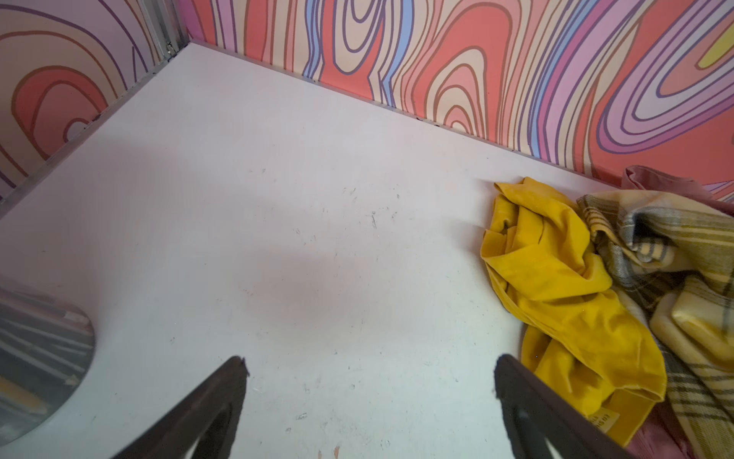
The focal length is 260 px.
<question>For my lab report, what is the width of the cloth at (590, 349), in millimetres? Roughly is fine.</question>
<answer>Around 98 millimeters</answer>
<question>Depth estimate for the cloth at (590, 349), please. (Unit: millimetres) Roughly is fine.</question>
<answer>Around 231 millimeters</answer>
